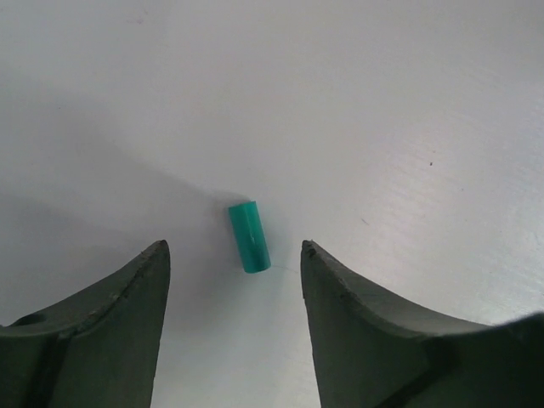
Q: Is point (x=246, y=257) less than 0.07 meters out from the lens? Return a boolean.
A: false
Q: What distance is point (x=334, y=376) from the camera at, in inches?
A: roughly 3.9 inches
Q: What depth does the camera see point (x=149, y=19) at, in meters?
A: roughly 0.163 meters
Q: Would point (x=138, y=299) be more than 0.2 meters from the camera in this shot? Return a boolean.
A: false
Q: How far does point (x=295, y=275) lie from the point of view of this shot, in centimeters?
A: roughly 16.8 centimeters
